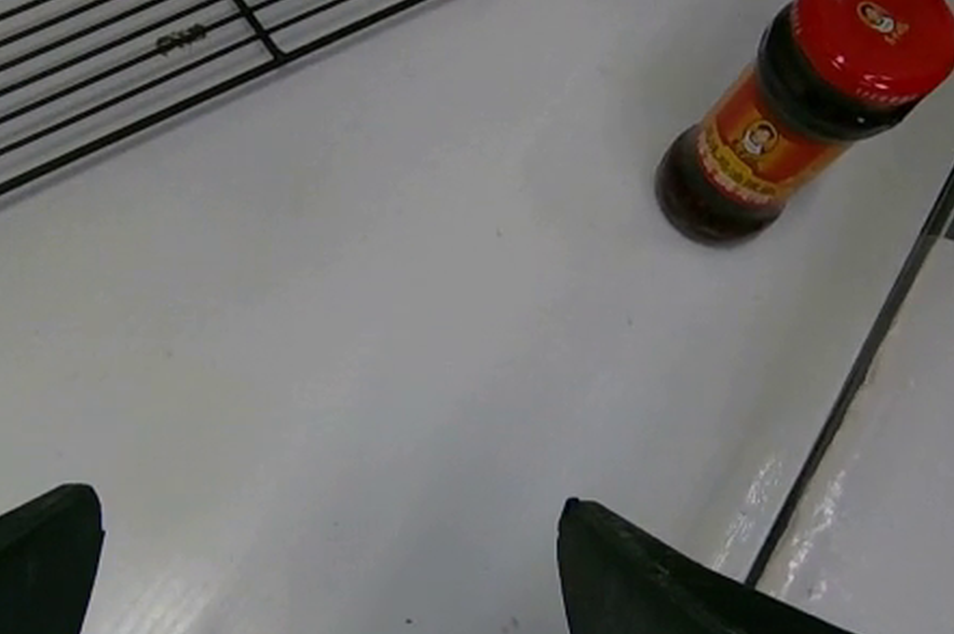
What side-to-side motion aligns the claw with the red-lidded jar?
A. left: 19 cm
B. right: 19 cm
B
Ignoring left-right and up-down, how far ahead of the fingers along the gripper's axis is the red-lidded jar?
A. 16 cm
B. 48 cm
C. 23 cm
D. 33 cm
C
